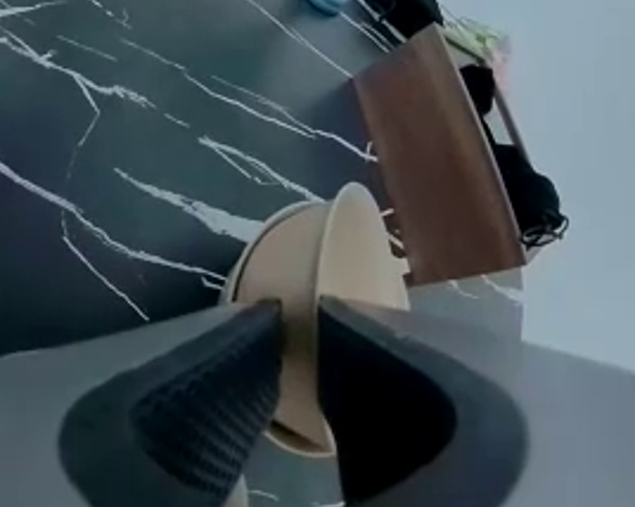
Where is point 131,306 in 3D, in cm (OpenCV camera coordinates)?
(-8.3, 2.8, 15.8)

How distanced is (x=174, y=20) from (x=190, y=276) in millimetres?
161

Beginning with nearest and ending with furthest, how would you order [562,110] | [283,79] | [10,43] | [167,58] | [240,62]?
[10,43] < [167,58] < [240,62] < [283,79] < [562,110]

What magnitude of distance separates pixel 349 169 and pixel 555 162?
0.435 metres

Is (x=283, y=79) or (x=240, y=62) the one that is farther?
(x=283, y=79)

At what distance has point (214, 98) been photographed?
20.1cm

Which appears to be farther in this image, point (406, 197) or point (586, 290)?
point (586, 290)

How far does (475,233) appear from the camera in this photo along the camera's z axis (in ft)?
0.843

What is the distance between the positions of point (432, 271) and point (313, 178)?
0.123 metres

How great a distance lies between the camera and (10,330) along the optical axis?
0.400 ft

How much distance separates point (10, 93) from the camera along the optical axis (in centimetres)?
12.1

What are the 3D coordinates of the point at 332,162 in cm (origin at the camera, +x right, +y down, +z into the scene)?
(1.2, -6.8, 26.5)

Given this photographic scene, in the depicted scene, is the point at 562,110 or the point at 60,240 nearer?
the point at 60,240

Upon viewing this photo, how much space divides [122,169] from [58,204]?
3.6cm

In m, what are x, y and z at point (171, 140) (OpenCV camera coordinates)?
(-0.080, -0.058, 0.179)

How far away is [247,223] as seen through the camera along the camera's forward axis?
0.207 metres

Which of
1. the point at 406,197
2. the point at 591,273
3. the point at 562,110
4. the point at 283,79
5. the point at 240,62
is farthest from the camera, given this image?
the point at 591,273

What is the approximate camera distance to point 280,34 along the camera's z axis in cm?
25.0

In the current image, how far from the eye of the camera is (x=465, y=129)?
0.242 metres

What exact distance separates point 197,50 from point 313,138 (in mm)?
106

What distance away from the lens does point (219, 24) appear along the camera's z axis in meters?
0.208

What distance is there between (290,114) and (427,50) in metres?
0.125

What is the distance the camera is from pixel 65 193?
0.140 metres
